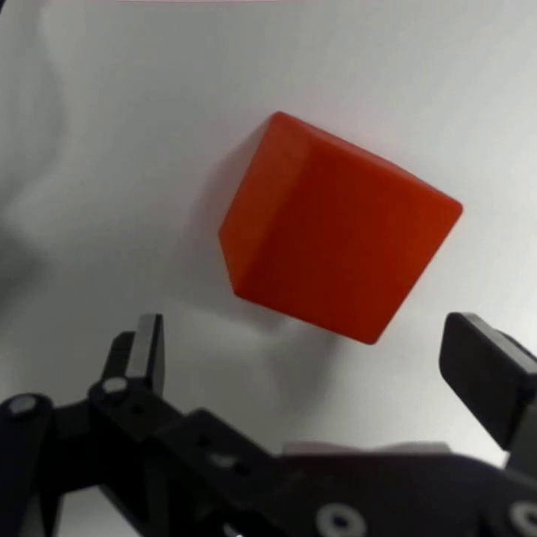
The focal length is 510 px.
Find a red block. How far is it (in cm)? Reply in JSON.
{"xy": [339, 231], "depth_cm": 14.0}
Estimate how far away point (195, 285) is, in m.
0.200
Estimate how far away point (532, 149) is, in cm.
18.5
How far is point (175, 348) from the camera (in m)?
0.212
